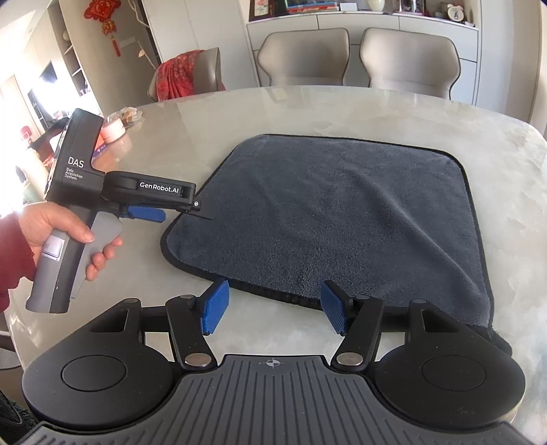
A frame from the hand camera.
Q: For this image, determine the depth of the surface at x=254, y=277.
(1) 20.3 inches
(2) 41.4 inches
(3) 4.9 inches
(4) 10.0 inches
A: (4)
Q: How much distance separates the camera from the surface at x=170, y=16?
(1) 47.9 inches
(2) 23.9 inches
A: (1)
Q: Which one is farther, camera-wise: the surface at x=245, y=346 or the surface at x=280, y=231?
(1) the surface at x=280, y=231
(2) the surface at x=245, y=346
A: (1)
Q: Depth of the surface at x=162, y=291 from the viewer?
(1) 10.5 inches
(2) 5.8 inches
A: (1)
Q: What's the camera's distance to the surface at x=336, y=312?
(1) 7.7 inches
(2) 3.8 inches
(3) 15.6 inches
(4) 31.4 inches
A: (2)
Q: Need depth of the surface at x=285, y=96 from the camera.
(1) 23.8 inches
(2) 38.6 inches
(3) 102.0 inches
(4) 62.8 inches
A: (1)
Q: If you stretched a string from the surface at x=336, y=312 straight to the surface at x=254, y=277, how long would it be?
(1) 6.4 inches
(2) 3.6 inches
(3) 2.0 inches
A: (1)
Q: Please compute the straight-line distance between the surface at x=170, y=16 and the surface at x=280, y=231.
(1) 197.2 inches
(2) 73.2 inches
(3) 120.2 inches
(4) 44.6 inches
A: (2)
